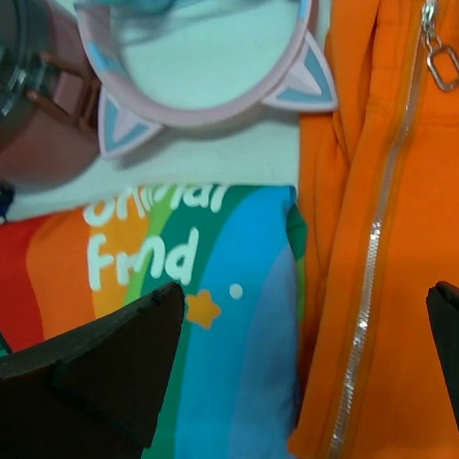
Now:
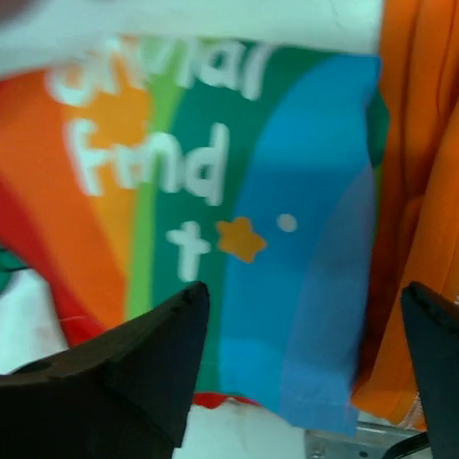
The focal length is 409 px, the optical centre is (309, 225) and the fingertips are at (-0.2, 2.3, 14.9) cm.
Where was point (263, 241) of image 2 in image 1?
[219, 309]
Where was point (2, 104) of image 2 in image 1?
[47, 227]
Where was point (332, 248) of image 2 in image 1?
[267, 308]
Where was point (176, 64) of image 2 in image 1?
[170, 196]
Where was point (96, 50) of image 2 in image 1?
[117, 194]
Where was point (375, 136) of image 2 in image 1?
[296, 236]
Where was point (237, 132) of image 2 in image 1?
[204, 233]
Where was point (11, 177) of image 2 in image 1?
[38, 277]
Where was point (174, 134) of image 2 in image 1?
[162, 238]
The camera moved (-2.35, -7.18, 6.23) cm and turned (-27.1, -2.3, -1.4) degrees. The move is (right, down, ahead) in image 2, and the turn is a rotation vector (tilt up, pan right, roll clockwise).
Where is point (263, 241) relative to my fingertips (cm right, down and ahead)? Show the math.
Same point in image 1: (219, 309)
Lens distortion: small
With the camera's turn undone = (219, 309) rotated by (27.1, 2.3, 1.4) degrees = (235, 110)
Shift in y = 110 - 241 = -131 px
Pixels from centre = 110 - 225 = -115 px
Depth = (focal length × move down - pixels from centre × move ahead) / shift = (409 × (-7.18) - (-115) × 6.23) / (-131) = (-2936.62 - (-716.45)) / (-131) = -2220.17 / (-131) = 16.9 cm
Right of the camera = (x - centre x) × depth / focal length = (263 - 309) × 16.9 / 409 = -1.9 cm
Down from the camera = (y - centre y) × depth / focal length = (241 - 225) × 16.9 / 409 = 0.7 cm
Offset = (right, down, depth) - fingertips = (-1.9, 0.7, 16.9) - (-0.2, 2.3, 14.9) = (-1.7, -1.6, 2.0) cm
Between the fingers? no
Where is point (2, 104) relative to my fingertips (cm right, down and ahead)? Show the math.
Same point in image 1: (47, 227)
Lens distortion: small
With the camera's turn undone = (47, 227) rotated by (27.1, 2.3, 1.4) degrees = (42, 14)
Shift in y = 14 - 104 = -90 px
Pixels from centre = 14 - 225 = -211 px
Depth = (focal length × move down - pixels from centre × move ahead) / shift = (409 × (-7.18) - (-211) × 6.23) / (-90) = (-2936.62 - (-1314.53)) / (-90) = -1622.09 / (-90) = 18.0 cm
Right of the camera ≈ -13.7 cm
Down from the camera ≈ -5.5 cm
Offset = (right, down, depth) - fingertips = (-13.7, -5.5, 18.0) - (-0.2, 2.3, 14.9) = (-13.5, -7.8, 3.1) cm
Between the fingers? no
